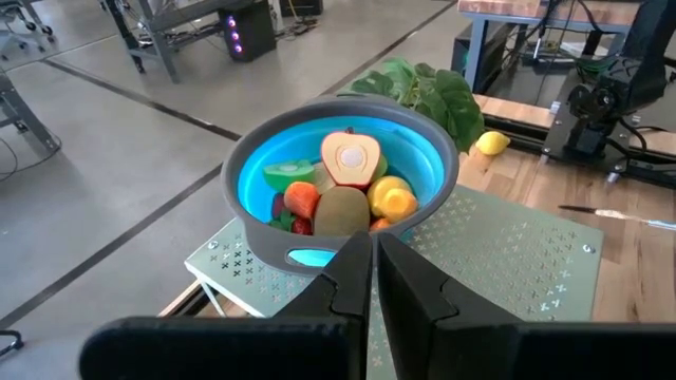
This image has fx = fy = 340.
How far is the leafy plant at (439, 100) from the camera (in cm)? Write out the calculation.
Physical size ≈ 14.9 cm
Endpoints: (383, 70), (483, 125)
Size in pixels = √((483 - 383)² + (125 - 70)²) = 114 px
Distance from the camera = focal length × physical size / size in pixels = 340 × 14.9 / 114 = 44.4 cm
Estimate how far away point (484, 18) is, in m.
1.498
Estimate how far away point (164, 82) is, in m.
3.218
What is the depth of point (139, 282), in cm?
152.4
